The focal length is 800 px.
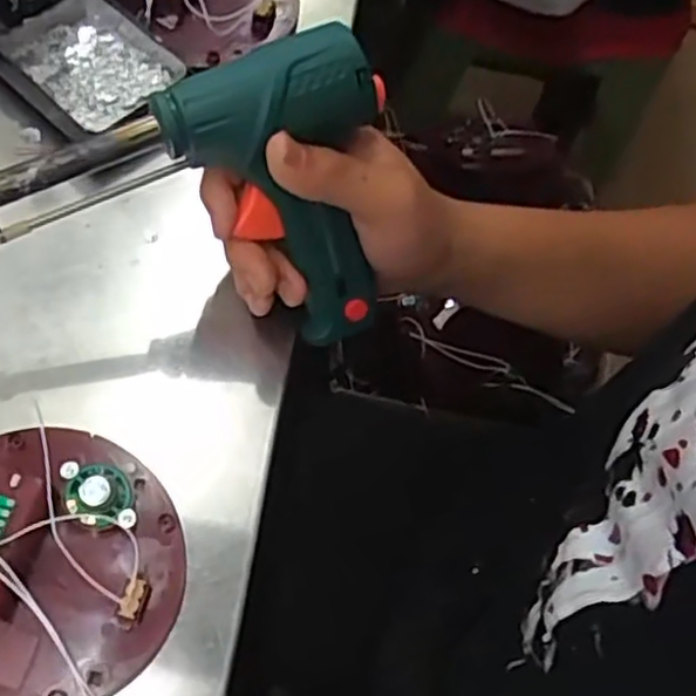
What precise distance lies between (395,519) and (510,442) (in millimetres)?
107

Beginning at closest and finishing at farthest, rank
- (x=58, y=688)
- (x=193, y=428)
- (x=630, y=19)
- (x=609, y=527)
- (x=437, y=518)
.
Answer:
1. (x=58, y=688)
2. (x=609, y=527)
3. (x=193, y=428)
4. (x=437, y=518)
5. (x=630, y=19)

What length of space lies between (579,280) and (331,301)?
133 millimetres

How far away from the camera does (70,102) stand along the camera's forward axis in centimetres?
43.7

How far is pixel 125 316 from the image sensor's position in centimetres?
46.4

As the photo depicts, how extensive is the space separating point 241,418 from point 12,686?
0.775 feet

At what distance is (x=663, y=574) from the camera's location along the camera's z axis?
28.2cm

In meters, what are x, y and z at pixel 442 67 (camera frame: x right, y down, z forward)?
(0.121, -0.377, 1.144)

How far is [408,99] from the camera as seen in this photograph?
115.4 cm

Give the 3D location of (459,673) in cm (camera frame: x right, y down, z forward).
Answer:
(5.5, 16.5, 40.5)

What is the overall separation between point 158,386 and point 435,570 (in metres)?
0.19

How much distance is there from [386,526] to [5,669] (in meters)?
0.35

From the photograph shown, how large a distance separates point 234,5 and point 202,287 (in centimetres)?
18.1

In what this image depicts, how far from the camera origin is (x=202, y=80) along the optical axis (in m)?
0.32

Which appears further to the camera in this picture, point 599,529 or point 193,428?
point 193,428

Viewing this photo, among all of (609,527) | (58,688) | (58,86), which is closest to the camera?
(58,688)

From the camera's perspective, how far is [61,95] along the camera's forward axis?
1.439 ft

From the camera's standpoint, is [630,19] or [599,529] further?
[630,19]

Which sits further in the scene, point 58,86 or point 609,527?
point 58,86

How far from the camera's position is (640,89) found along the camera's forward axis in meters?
1.51

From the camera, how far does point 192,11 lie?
487 mm

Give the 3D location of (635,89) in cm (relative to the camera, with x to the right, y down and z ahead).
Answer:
(48.6, -44.1, 150.6)

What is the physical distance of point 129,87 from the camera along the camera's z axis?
450 mm
